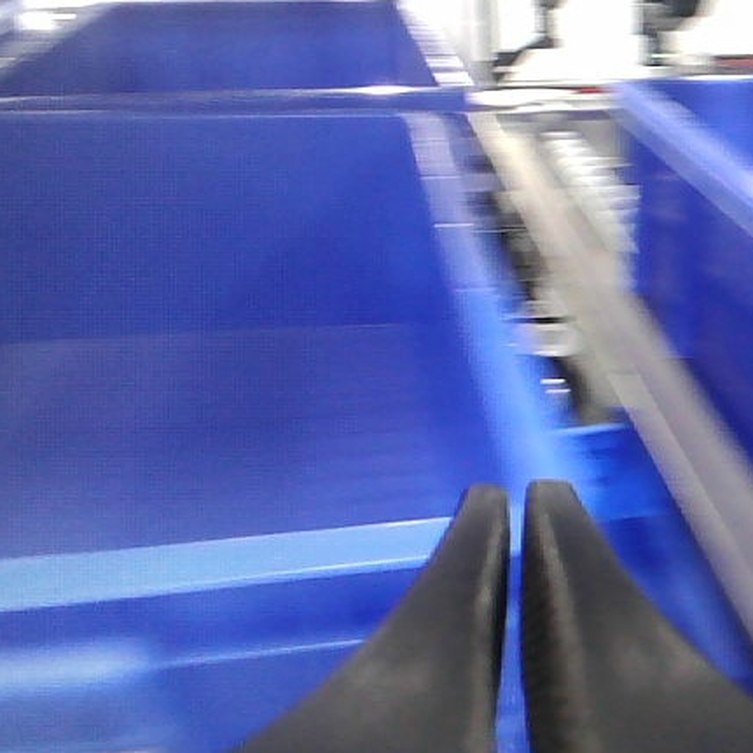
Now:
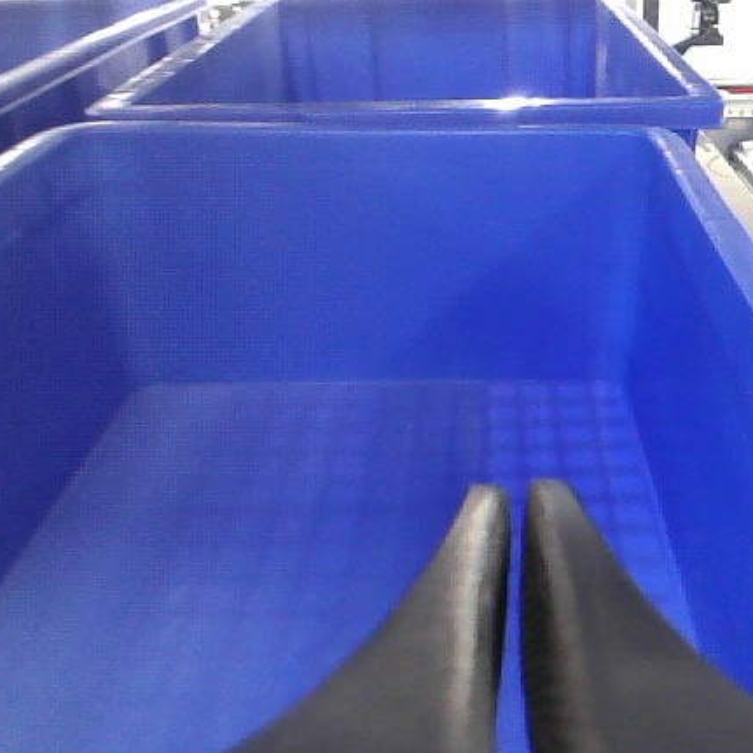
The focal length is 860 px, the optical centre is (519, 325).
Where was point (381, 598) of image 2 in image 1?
[201, 484]
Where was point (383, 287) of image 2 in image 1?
[205, 250]
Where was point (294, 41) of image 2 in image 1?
[124, 40]
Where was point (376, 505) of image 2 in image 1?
[200, 423]
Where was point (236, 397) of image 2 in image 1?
[78, 350]
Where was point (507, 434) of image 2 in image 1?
[316, 366]
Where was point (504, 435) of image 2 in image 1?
[312, 368]
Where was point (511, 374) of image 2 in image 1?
[322, 322]
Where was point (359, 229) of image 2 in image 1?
[180, 201]
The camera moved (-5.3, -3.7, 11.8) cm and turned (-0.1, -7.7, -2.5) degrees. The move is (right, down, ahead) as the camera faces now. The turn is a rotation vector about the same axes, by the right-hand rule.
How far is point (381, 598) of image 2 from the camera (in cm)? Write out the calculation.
Same point in image 1: (201, 484)
Lens distortion: small
Without the rotation = (201, 484) rotated by (0.1, 7.7, 2.5) degrees = (321, 465)
Parallax in y = 465 - 598 = -133 px
Pixels from centre = 465 - 325 = 140 px
Depth = (focal length · move down - pixels from centre · move ahead) / parallax = (860 · (-3.7) - 140 · 11.8) / (-133) = (-3182 - 1652) / (-133) = -4834 / (-133) = 36.3 cm
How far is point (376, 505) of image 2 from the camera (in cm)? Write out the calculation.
Same point in image 1: (200, 423)
Lens distortion: small
Without the rotation = (200, 423) rotated by (0.1, 7.7, 2.5) degrees = (322, 407)
Parallax in y = 407 - 505 = -98 px
Pixels from centre = 407 - 325 = 82 px
Depth = (focal length · move down - pixels from centre · move ahead) / parallax = (860 · (-3.7) - 82 · 11.8) / (-98) = (-3182 - 967.6) / (-98) = -4149.6 / (-98) = 42.3 cm
